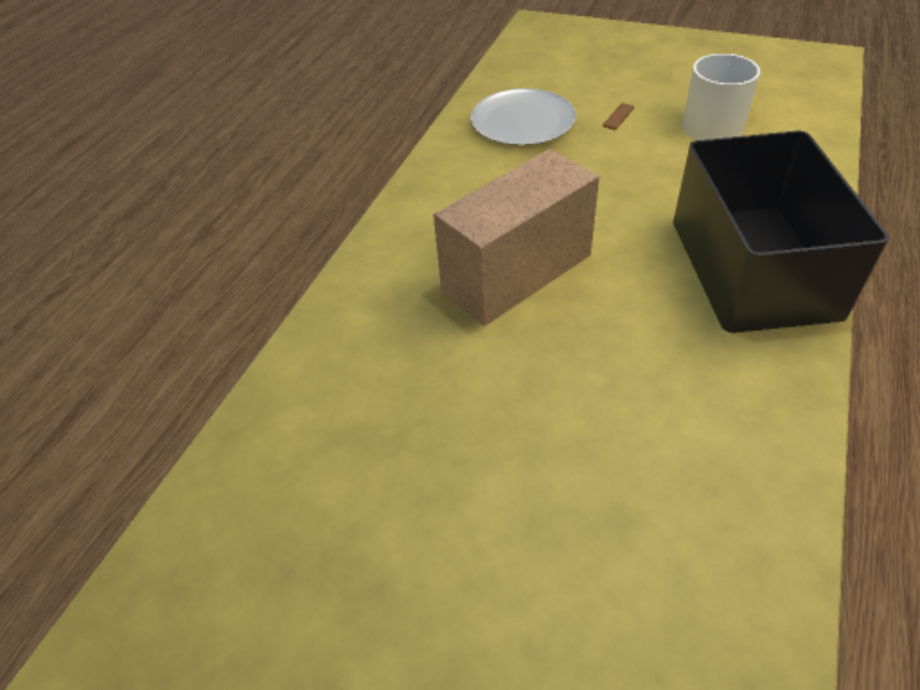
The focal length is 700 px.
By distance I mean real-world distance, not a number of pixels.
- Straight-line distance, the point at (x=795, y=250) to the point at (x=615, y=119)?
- Roughly 425 mm
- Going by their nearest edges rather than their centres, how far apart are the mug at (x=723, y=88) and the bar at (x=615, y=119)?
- Roughly 72 mm
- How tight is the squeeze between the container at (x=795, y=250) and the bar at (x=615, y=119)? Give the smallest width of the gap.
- Roughly 202 mm
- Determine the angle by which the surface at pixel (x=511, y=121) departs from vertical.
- Roughly 90 deg
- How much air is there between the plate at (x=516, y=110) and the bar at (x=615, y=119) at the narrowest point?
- Roughly 39 mm
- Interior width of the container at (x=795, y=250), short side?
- Roughly 125 mm
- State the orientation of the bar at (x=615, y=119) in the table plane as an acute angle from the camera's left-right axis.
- Roughly 58 deg
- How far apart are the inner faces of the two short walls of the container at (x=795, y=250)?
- Roughly 183 mm
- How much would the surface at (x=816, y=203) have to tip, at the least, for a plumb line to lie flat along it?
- Roughly 0 deg
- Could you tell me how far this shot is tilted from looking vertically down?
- Roughly 42 deg
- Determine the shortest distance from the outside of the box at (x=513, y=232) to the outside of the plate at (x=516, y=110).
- Roughly 164 mm
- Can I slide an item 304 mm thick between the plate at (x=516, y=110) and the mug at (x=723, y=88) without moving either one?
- No
